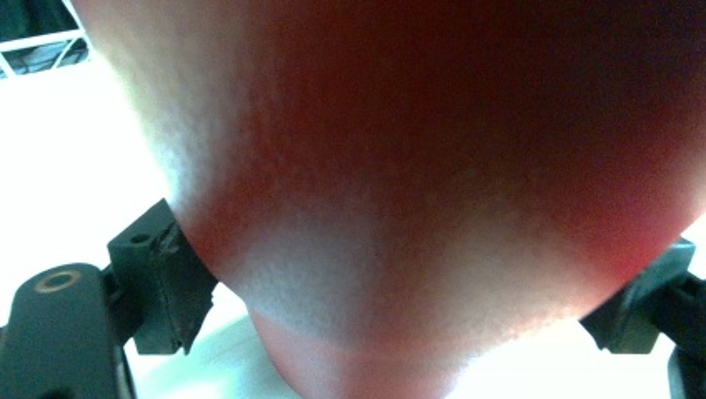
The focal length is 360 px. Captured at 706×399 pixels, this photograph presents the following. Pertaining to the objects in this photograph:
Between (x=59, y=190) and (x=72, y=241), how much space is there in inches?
1.55

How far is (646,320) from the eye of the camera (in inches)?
2.89

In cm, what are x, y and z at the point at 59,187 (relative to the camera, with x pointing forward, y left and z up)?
(18.2, 15.0, 0.7)

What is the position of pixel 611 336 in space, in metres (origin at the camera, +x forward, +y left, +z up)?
(0.076, -0.055, -0.029)

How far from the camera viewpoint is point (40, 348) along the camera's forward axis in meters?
0.051

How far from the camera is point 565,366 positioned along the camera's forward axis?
0.119 meters

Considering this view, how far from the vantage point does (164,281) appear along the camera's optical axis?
2.79 inches

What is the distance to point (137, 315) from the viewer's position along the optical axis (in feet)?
0.238

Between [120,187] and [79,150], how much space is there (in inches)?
1.80

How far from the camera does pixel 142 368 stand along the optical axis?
119mm

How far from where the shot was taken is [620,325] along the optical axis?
2.92 inches

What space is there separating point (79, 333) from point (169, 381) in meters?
0.080

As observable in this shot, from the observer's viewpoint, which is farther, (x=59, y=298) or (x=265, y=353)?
(x=265, y=353)

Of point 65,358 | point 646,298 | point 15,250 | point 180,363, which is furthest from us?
point 15,250

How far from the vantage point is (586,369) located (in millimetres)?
118

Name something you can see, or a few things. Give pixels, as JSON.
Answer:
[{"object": "mug", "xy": [433, 167]}]

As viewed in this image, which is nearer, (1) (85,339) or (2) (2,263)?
(1) (85,339)
